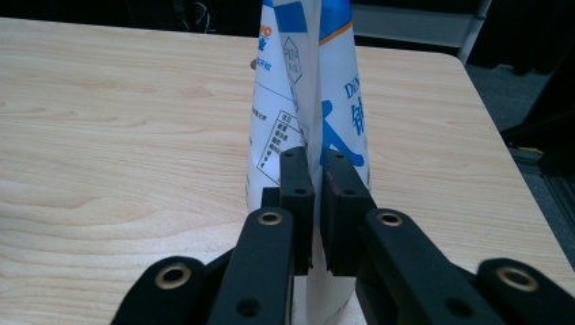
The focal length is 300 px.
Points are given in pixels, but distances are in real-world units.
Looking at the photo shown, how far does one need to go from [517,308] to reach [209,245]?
0.558 feet

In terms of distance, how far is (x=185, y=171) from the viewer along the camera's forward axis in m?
0.241

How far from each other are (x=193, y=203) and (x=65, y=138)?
0.157m

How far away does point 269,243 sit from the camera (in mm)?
63

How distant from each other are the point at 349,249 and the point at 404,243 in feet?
0.062

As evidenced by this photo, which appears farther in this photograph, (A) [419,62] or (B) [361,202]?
(A) [419,62]

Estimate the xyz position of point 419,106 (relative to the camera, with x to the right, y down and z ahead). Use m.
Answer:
(0.140, -0.059, 0.311)

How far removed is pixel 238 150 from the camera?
0.258m

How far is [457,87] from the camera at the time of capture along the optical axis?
1.117ft

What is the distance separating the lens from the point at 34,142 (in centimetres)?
26.8

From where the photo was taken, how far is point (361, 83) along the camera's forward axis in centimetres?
34.6

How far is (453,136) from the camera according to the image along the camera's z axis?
0.274 m

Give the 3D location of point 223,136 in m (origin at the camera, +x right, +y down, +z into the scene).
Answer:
(-0.059, -0.024, 0.274)

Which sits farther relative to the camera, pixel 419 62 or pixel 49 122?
pixel 419 62

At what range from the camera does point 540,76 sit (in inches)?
64.14

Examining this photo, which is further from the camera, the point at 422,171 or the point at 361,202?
the point at 422,171

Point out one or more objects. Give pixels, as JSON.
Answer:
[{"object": "white carton", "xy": [308, 102]}]

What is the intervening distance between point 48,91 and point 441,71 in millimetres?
470
